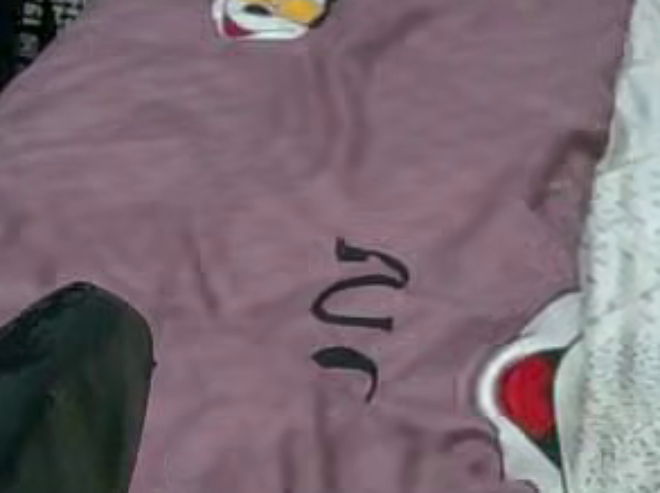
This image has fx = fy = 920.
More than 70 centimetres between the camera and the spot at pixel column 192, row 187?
no
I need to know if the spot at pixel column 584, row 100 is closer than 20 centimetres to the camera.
no
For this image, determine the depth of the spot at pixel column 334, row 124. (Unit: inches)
~22.3 inches
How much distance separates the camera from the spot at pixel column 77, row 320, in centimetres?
~8.7 centimetres
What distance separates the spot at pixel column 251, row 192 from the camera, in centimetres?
~51.0 centimetres
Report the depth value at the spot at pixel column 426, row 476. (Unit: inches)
~13.5 inches
